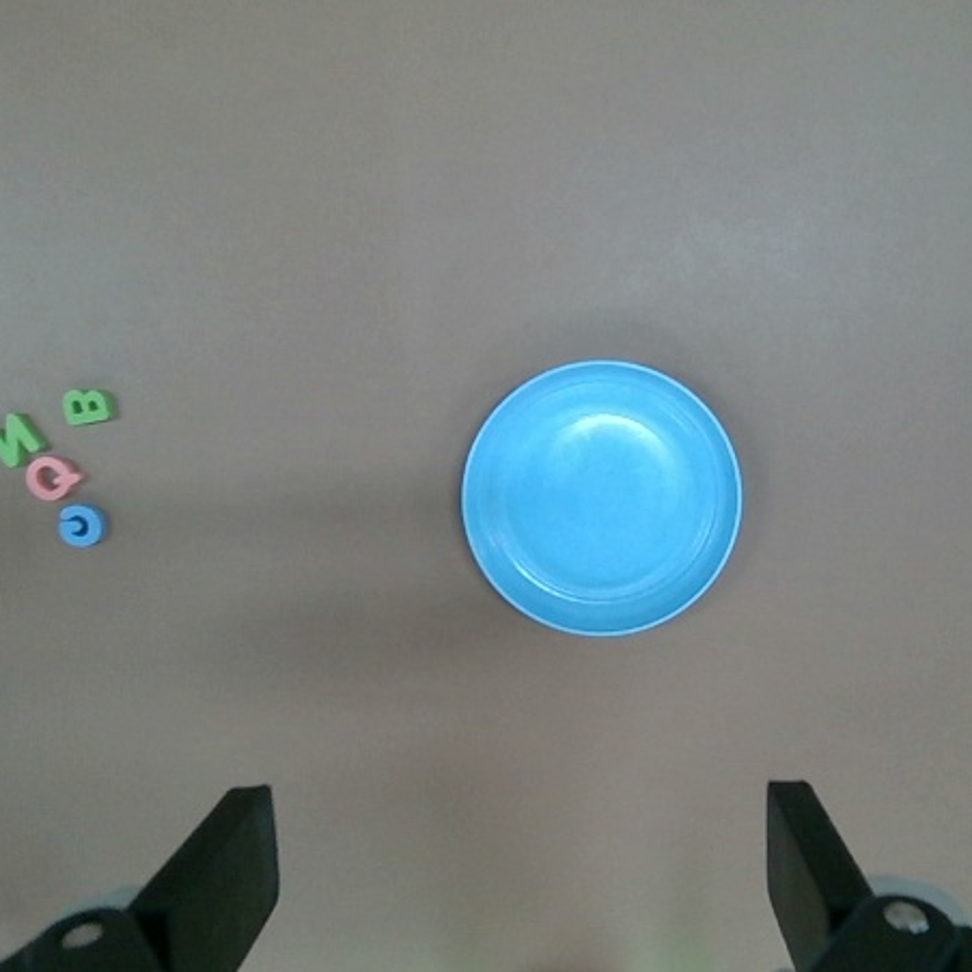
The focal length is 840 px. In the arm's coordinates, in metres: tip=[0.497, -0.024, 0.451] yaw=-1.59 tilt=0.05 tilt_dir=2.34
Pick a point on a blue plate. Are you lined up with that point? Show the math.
Blue plate: pixel (602, 490)
Where the gripper would land: (578, 482)
Gap right in the image ≈ 0.018 m
Gap up in the image ≈ -0.006 m
Image right, in the arm's axes = (cos(yaw), sin(yaw)) = (cos(-1.59), sin(-1.59)) = (-0.019, -1.000)
Image up, in the arm's axes = (-sin(yaw), cos(yaw)) = (1.000, -0.019)
Move = gap right × image right + gap up × image up = 0.018 × (-0.019, -1.000) + (-0.006) × (1.000, -0.019) = (-0.006, -0.018) m
Goal = tip + move = (0.497, -0.024) + (-0.006, -0.018) = (0.491, -0.042) m
Length of the move = √((-0.006)² + (-0.018)²) = 0.019 m
Lined up (within 0.02 m)? 0.019 < 0.02, so yes
